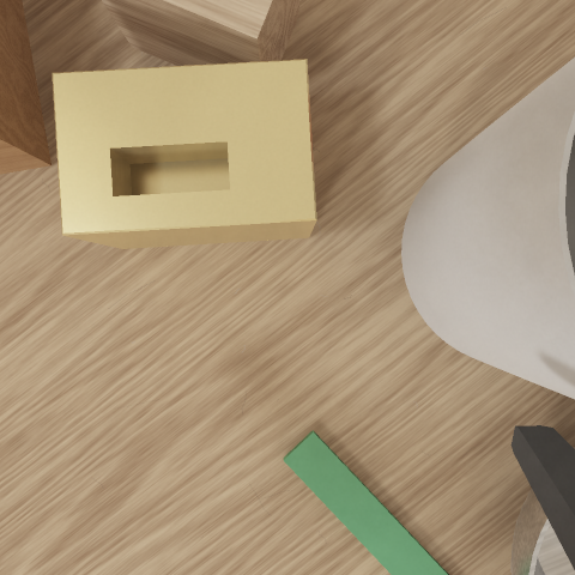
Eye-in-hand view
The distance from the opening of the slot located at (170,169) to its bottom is 18 mm.
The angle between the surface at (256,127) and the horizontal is 0°.
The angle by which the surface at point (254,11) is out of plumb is 90°.
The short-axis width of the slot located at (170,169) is 13 mm.
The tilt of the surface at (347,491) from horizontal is 0°.
